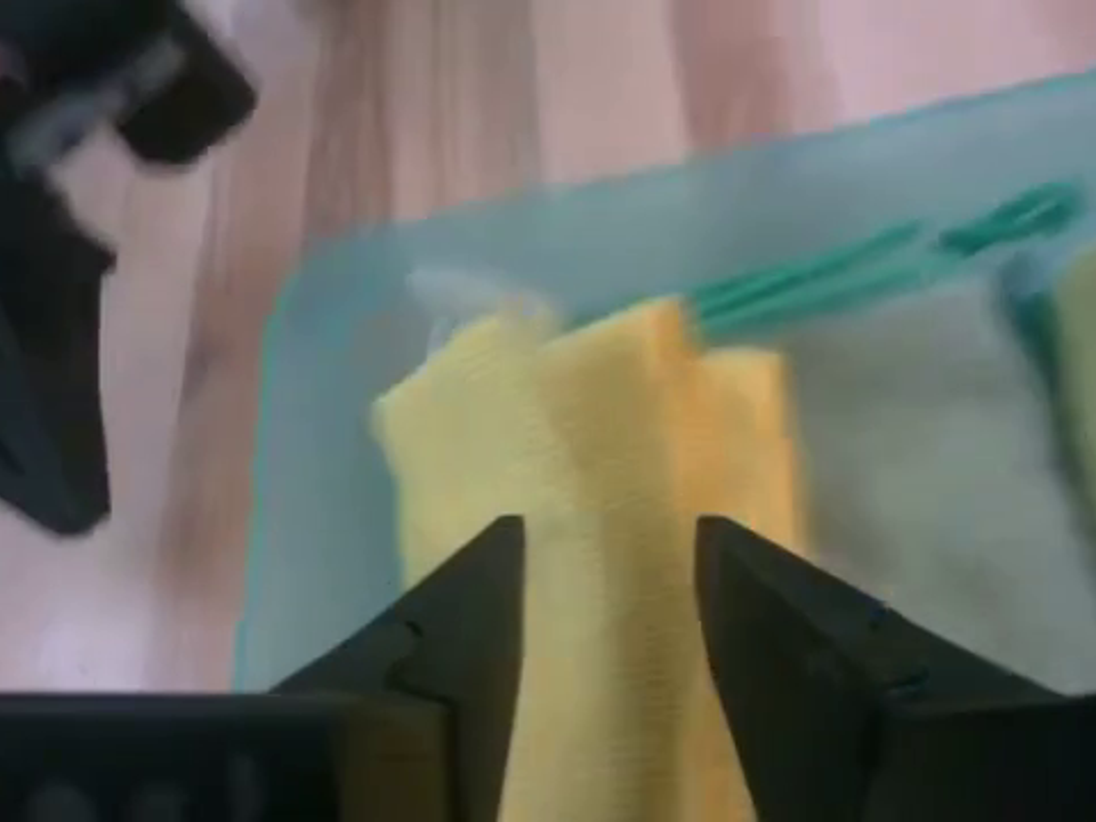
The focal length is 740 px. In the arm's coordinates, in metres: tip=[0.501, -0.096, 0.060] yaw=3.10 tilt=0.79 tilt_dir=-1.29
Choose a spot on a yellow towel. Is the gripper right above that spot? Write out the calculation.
Yellow towel: at (594, 460)
Where the gripper would land: (643, 574)
Gap right in the image ≈ -0.008 m
Gap up in the image ≈ 0.021 m
Image right, in the arm's axes = (cos(yaw), sin(yaw)) = (cos(3.10), sin(3.10)) = (-0.999, 0.042)
Image up, in the arm's axes = (-sin(yaw), cos(yaw)) = (-0.042, -0.999)
Move = gap right × image right + gap up × image up = -0.008 × (-0.999, 0.042) + 0.021 × (-0.042, -0.999) = (0.007, -0.021) m
Goal = tip + move = (0.501, -0.096) + (0.007, -0.021) = (0.508, -0.117) m
Distance to move = √(0.007² + (-0.021)²) = 0.022 m
Lined up (within 0.02 m)? 0.022 ≥ 0.02, so no
